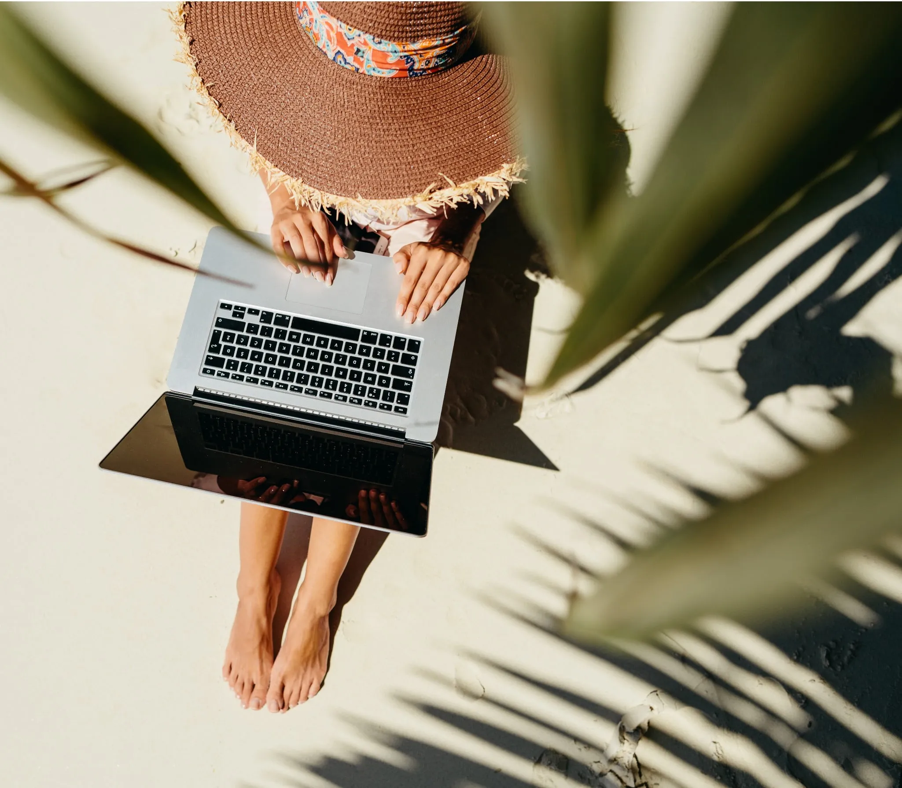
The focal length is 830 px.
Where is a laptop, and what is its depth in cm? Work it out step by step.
Position in the image: (300, 392)
Opposite edges: (168, 379), (441, 403)
Size in the image = sqrt((441 - 168)^2 + (403 - 379)^2) = 274 px
Actual size ≈ 34.9 cm
Distance from the camera = focal length * actual size / size in the image = 830 * 34.9 / 274 = 105.7 cm
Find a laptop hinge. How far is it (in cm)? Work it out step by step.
Position in the image: (303, 415)
Opposite edges: (195, 391), (406, 434)
Size in the image = sqrt((406 - 195)^2 + (434 - 391)^2) = 215 px
Actual size ≈ 27.4 cm
Distance from the camera = focal length * actual size / size in the image = 830 * 27.4 / 215 = 105.8 cm
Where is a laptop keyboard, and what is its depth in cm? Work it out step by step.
Position in the image: (312, 357)
Opposite edges: (209, 337), (415, 377)
Size in the image = sqrt((415 - 209)^2 + (377 - 337)^2) = 210 px
Actual size ≈ 26.9 cm
Distance from the camera = focal length * actual size / size in the image = 830 * 26.9 / 210 = 106.3 cm
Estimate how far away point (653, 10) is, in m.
1.486
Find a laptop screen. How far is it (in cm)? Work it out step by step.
Position in the image: (279, 463)
Opposite edges: (124, 436), (428, 493)
Size in the image = sqrt((428 - 124)^2 + (493 - 436)^2) = 309 px
Actual size ≈ 38.0 cm
Distance from the camera = focal length * actual size / size in the image = 830 * 38.0 / 309 = 102.1 cm
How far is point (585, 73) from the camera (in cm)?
80.3
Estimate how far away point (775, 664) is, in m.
1.236
